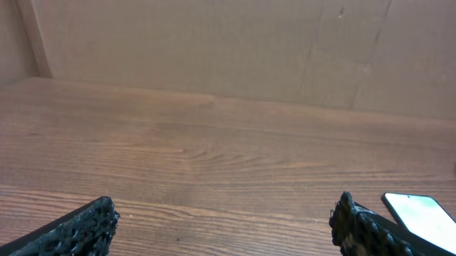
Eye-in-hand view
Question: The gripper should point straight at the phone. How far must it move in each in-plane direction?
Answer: 259 millimeters to the right and 170 millimeters down, roughly.

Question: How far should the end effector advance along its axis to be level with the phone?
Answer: Estimated 159 millimeters.

